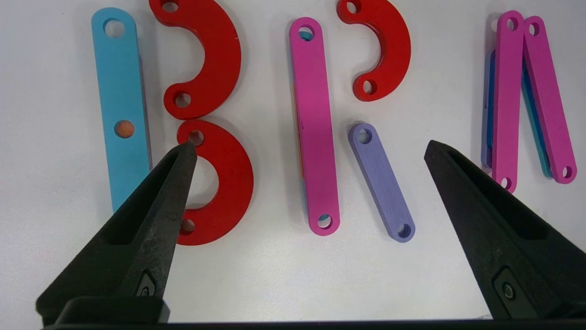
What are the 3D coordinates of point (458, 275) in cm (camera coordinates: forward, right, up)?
(22.2, 12.7, -8.5)

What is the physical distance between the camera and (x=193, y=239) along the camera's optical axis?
0.552 ft

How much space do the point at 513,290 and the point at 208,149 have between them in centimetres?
14.4

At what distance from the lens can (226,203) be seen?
0.171 meters

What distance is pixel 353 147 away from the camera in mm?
193

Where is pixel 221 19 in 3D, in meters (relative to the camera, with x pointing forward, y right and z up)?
(0.163, -0.038, 0.079)

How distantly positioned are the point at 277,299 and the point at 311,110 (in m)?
0.122

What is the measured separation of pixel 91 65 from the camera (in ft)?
0.518

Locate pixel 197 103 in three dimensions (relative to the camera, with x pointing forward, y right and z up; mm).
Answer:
(164, -51, 33)

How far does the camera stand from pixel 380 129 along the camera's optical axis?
201 millimetres

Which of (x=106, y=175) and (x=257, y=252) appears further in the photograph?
(x=257, y=252)

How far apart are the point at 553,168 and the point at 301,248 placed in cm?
20.8

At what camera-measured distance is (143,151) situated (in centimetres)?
15.6

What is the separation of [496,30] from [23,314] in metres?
0.343

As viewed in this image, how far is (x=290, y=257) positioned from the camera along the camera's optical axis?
191mm

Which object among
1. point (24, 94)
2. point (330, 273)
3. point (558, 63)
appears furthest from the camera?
point (558, 63)

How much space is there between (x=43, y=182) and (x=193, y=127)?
0.084m

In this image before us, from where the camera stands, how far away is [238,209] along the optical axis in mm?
173

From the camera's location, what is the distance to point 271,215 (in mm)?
186

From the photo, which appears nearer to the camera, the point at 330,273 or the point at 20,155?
the point at 20,155

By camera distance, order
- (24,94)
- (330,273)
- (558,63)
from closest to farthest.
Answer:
(24,94) < (330,273) < (558,63)

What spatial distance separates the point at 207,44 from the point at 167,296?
0.148 m
